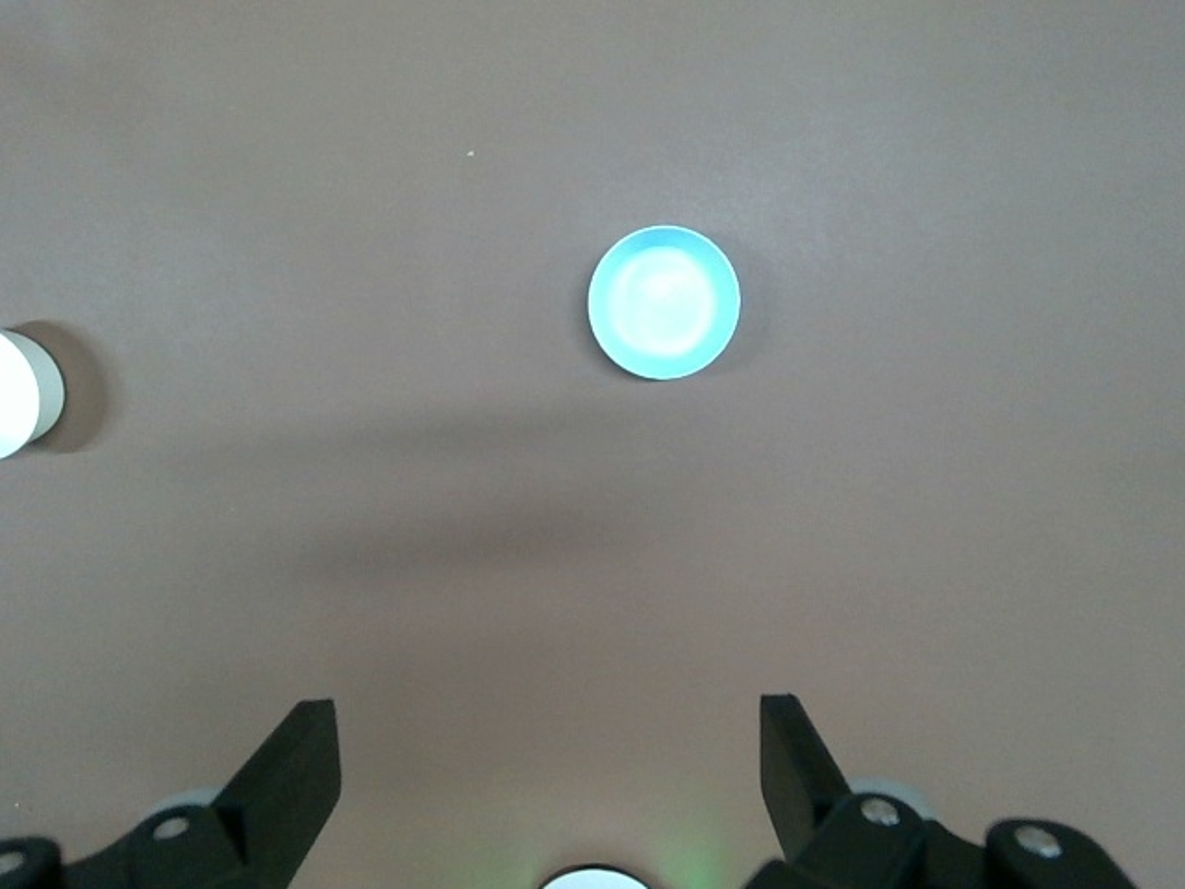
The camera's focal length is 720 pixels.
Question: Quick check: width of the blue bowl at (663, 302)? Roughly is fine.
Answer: Approx. 12 centimeters

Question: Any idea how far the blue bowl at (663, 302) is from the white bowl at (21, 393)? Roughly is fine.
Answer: Approx. 53 centimeters

